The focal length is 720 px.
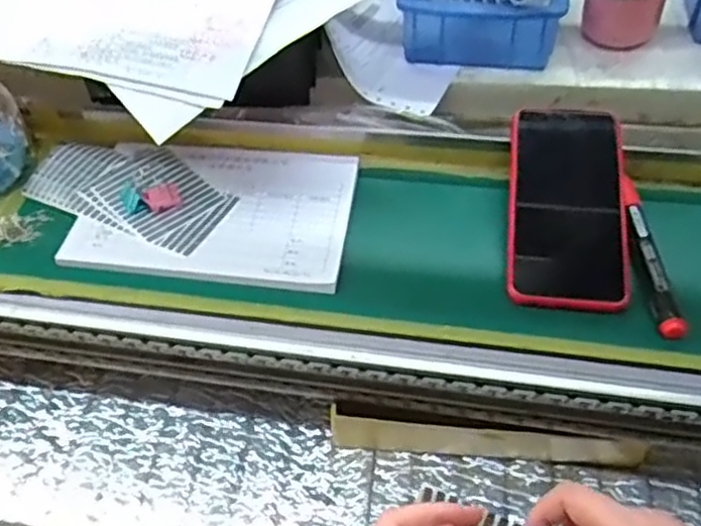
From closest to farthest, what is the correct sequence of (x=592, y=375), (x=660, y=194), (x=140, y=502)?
(x=592, y=375) → (x=140, y=502) → (x=660, y=194)

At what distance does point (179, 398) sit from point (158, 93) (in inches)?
9.25

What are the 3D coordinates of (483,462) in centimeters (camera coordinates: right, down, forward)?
(9.6, 14.6, 53.2)

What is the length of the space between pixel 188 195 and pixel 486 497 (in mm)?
316

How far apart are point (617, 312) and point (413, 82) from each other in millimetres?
250

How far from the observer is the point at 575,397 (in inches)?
18.27

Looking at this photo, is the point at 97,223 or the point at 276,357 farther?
the point at 97,223

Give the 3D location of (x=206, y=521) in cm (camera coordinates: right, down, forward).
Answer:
(-10.3, 18.4, 50.5)

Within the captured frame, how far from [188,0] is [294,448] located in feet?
1.113

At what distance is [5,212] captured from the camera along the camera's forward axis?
0.557 m

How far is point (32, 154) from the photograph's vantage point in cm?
59.0

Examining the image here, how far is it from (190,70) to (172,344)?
189 millimetres

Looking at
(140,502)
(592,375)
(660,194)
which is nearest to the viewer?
(592,375)

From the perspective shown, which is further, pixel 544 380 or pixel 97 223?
pixel 97 223

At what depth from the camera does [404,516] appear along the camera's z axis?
12.93 inches

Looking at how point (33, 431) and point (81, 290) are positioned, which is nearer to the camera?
point (81, 290)

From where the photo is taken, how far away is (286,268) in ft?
1.672

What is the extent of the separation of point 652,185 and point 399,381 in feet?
0.833

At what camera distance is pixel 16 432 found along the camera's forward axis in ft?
1.782

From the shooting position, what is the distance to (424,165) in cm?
59.2

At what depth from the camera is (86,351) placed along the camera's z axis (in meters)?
0.513

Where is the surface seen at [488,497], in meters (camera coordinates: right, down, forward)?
(0.097, 0.166, 0.518)

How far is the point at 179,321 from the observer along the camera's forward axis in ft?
1.596
